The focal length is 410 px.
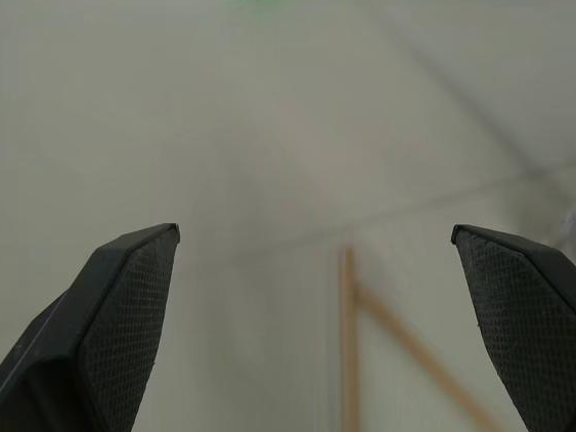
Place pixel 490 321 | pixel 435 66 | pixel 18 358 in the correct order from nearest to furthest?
1. pixel 18 358
2. pixel 490 321
3. pixel 435 66

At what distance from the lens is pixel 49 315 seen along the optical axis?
0.218 feet

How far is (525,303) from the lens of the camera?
0.074 m

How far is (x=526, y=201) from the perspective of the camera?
29.0 centimetres

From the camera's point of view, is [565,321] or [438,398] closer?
[565,321]

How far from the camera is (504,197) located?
292 millimetres

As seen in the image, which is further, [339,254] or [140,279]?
[339,254]

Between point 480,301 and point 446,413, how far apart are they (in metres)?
0.140

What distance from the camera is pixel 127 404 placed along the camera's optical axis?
0.227 ft

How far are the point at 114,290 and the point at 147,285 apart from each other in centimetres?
1.4

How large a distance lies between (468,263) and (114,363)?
0.079 meters

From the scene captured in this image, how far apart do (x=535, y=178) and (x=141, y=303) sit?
31.5 cm

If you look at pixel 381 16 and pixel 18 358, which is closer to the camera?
pixel 18 358

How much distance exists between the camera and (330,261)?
0.254 meters

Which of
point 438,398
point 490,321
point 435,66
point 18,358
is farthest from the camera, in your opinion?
point 435,66

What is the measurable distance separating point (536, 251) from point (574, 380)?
0.076 feet

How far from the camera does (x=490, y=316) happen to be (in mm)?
87

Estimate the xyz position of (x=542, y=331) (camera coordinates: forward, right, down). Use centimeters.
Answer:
(6.9, 4.3, 2.0)

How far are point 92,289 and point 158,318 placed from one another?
2.3cm

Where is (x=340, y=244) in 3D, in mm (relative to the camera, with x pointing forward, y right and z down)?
(261, 33, 18)

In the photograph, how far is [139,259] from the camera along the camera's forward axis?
0.249 ft

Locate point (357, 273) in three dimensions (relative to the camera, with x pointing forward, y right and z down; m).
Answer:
(0.249, 0.042, 0.035)

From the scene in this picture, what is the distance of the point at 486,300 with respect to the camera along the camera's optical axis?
0.291ft
